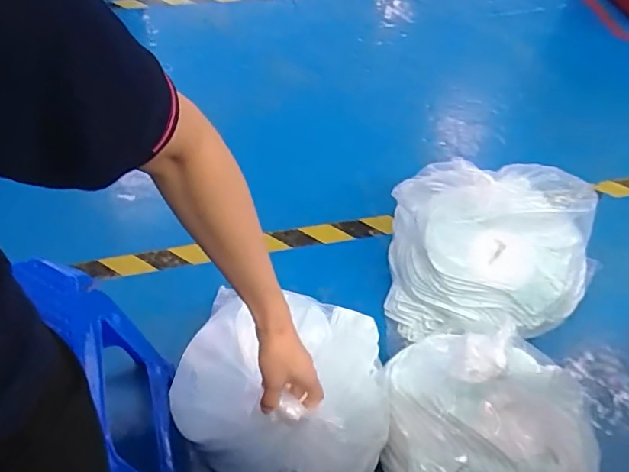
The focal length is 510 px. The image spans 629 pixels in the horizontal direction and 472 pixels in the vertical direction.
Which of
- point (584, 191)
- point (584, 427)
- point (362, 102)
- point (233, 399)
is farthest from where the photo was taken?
point (362, 102)

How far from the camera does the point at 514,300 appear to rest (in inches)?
36.91

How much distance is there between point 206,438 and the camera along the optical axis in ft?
2.416

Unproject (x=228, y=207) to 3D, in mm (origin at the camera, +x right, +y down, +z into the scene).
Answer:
(-75, -25, 438)

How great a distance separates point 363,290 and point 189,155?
77.7cm

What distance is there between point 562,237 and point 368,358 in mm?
426

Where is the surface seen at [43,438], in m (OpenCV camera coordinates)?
(-0.211, 0.158, 0.386)

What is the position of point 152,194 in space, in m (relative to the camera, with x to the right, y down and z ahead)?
(-0.387, -0.099, 1.194)

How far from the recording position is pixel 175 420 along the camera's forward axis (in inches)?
31.98

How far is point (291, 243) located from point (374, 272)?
0.205 m

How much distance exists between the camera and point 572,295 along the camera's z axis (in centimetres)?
97.0

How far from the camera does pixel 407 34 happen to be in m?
1.728

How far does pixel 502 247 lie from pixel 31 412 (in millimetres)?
781

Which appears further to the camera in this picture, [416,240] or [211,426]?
[416,240]

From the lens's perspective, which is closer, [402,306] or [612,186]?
[402,306]

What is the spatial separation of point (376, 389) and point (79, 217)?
30.83 inches

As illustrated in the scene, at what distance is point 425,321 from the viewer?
104.3 cm

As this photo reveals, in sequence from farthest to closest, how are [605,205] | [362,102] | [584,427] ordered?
[362,102] > [605,205] > [584,427]

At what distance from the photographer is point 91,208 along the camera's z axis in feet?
3.844

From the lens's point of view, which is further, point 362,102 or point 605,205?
point 362,102

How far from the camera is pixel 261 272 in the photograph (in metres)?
0.477

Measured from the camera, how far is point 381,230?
1222 millimetres

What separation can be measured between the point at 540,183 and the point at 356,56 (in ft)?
2.950
